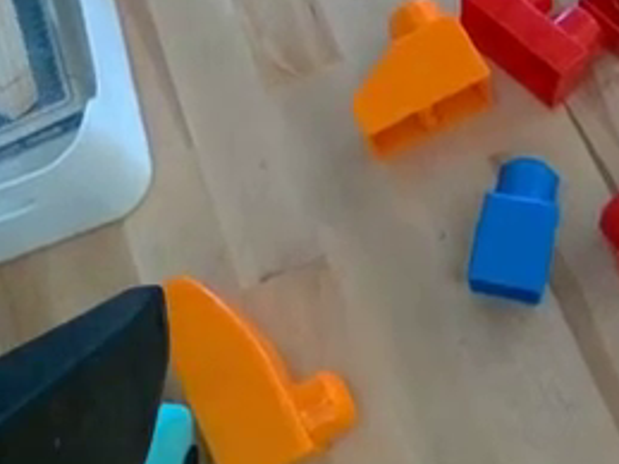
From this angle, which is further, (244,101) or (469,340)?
(244,101)

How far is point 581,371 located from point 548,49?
5.57 inches

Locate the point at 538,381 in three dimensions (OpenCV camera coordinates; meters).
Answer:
(0.098, 0.064, 0.328)

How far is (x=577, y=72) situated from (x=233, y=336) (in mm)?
192

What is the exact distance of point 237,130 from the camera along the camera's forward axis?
0.398 meters

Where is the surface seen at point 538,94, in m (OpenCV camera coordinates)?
(0.109, -0.065, 0.358)

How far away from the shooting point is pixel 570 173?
349 millimetres

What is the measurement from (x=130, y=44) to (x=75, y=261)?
0.121 metres

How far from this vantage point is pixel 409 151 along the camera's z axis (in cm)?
37.1

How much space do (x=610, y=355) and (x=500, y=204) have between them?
8.0 centimetres

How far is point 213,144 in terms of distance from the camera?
39.9cm

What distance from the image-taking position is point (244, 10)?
1.368 feet

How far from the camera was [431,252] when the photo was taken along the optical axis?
35.5 cm

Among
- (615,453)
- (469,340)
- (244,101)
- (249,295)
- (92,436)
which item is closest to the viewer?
(92,436)

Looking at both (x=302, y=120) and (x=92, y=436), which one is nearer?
(x=92, y=436)

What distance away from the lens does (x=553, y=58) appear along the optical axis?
1.091 feet

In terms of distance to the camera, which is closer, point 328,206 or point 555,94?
point 555,94

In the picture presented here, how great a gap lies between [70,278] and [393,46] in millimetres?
194

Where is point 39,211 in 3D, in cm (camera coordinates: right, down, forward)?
(-12.2, -1.0, 36.9)

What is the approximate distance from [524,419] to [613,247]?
0.082 meters

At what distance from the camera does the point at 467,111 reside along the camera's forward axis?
36.5 cm

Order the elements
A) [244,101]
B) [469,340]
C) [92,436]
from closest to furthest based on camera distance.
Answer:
[92,436] → [469,340] → [244,101]

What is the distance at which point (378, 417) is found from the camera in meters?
0.342
